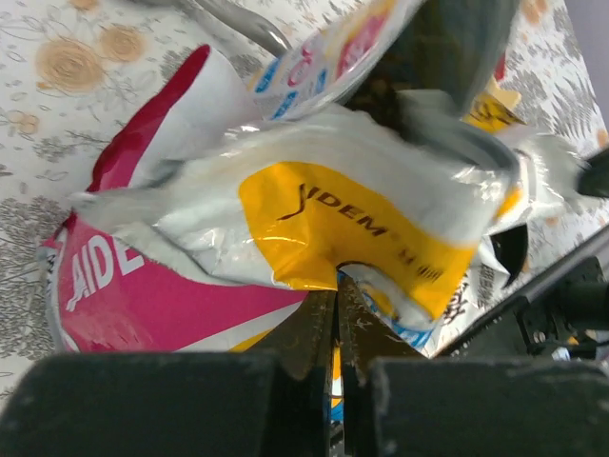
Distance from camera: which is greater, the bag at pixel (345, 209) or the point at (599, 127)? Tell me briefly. The point at (599, 127) is farther.
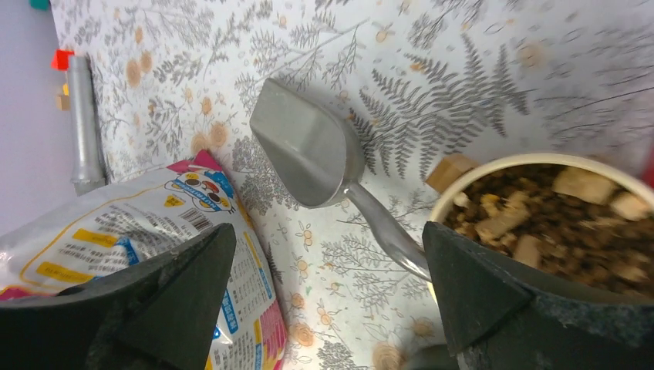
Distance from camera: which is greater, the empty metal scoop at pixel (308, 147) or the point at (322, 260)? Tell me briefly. The point at (322, 260) is farther.
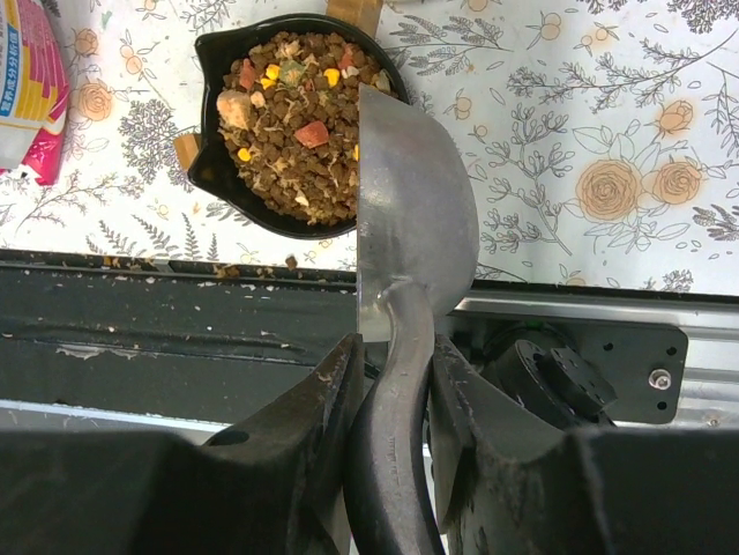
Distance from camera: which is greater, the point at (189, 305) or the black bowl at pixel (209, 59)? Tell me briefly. The point at (189, 305) is farther.
